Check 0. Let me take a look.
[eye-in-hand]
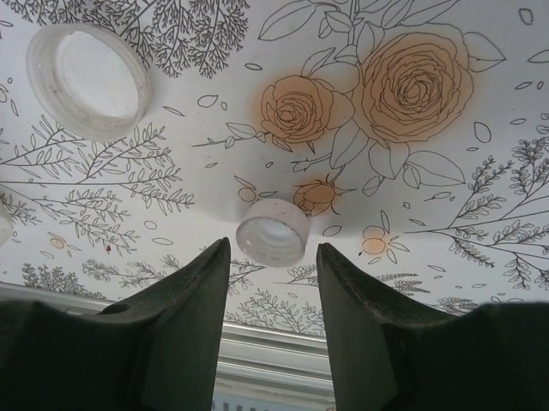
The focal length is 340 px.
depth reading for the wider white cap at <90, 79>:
127 millimeters
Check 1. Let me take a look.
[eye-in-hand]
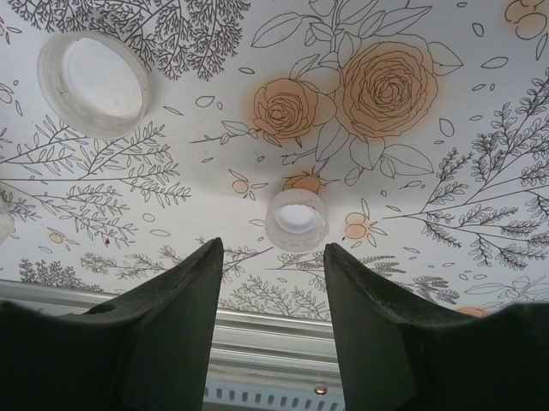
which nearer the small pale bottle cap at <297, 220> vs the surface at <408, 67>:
the surface at <408, 67>
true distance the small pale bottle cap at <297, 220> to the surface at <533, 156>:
108 millimeters
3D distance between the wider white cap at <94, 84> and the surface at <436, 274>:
195 millimeters
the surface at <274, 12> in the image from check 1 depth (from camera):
121 millimeters
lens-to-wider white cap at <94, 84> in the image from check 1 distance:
139 millimeters
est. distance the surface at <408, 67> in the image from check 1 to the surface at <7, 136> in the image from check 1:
182 millimeters
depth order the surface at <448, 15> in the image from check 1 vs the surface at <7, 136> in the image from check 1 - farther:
the surface at <7, 136> in the image from check 1
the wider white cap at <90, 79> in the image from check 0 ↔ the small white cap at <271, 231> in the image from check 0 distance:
95 millimeters
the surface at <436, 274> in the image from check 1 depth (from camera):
190 millimeters
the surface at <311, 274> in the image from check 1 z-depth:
197 millimeters
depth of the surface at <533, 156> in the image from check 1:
145 millimeters
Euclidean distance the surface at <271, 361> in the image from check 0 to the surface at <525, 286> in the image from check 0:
156 millimeters
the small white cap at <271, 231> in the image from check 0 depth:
155 millimeters
